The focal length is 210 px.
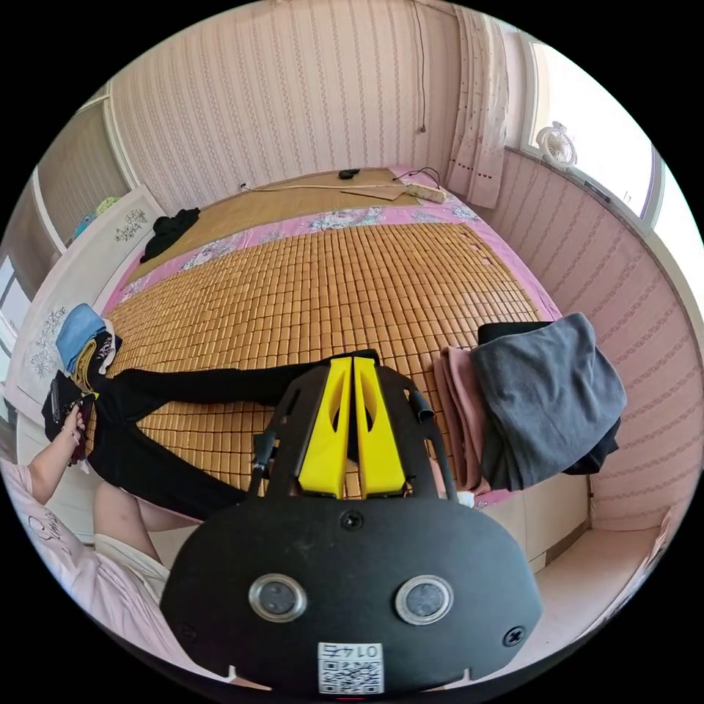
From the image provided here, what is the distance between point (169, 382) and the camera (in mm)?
352

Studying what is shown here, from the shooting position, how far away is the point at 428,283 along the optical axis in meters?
0.463

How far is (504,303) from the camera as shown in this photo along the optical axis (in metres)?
0.426

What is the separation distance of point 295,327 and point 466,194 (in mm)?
1557

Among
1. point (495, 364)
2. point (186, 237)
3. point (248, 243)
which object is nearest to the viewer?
point (495, 364)

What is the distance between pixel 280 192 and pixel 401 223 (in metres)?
0.842

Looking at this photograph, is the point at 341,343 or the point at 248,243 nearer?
the point at 341,343

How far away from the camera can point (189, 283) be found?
57.9 cm

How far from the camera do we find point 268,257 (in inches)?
22.69

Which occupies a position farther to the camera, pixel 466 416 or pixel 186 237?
pixel 186 237

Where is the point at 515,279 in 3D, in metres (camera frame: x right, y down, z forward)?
(0.462, -0.239, 0.467)

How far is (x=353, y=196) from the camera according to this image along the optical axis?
0.779 m

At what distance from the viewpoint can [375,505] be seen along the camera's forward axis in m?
0.048

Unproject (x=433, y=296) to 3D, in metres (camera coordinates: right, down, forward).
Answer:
(0.178, -0.149, 0.443)

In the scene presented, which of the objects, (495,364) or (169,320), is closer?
(495,364)

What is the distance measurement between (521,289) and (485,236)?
0.276m

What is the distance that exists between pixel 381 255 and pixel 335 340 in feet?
0.997

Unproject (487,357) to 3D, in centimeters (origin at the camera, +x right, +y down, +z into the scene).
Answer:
(20.0, -0.7, 28.0)

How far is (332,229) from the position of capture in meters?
0.628

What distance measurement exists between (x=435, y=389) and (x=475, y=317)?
20.3cm

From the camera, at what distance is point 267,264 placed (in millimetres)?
557

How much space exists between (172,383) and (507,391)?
61.8cm

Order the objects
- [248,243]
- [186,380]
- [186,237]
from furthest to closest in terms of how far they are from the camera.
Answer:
[186,237] → [248,243] → [186,380]
